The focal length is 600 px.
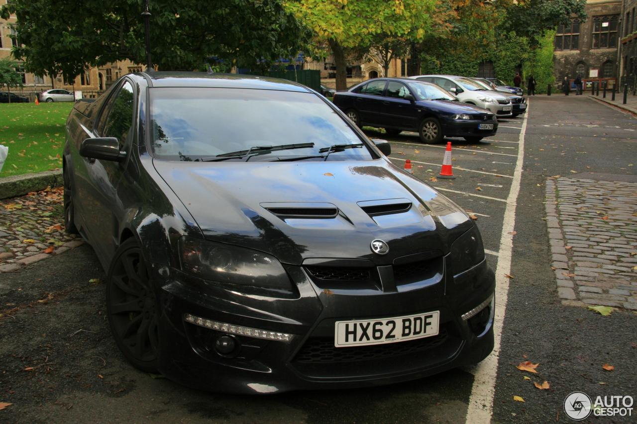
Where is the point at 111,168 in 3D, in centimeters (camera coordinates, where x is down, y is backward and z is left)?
(-30, -404, 140)

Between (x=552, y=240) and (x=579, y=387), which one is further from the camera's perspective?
(x=552, y=240)

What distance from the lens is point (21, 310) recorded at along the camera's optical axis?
4109mm

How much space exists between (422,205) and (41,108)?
98.0 ft

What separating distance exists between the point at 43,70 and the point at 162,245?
1623 cm

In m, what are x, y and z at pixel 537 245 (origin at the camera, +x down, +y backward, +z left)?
(0.35, -6.23, -2.28)

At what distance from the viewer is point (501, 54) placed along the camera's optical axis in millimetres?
56250

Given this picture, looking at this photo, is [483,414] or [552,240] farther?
[552,240]

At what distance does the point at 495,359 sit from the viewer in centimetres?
355

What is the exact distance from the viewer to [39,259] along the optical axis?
530 cm

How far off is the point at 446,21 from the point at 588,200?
2902 cm

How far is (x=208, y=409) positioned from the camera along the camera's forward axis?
2877 mm

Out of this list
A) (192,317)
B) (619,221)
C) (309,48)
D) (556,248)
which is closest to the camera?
(192,317)

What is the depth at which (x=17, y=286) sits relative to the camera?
462cm

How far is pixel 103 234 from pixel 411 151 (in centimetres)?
1065

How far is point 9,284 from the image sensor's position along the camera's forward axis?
468 centimetres

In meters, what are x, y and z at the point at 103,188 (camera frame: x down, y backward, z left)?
(-0.16, -4.10, 1.47)

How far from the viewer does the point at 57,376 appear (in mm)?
3172

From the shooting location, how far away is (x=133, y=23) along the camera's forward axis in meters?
15.4

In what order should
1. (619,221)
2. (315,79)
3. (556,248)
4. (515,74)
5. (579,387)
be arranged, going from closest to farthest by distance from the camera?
1. (579,387)
2. (556,248)
3. (619,221)
4. (315,79)
5. (515,74)

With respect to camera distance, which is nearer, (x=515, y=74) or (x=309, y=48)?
(x=309, y=48)

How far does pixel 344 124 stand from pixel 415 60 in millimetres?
34912

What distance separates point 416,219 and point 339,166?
89cm
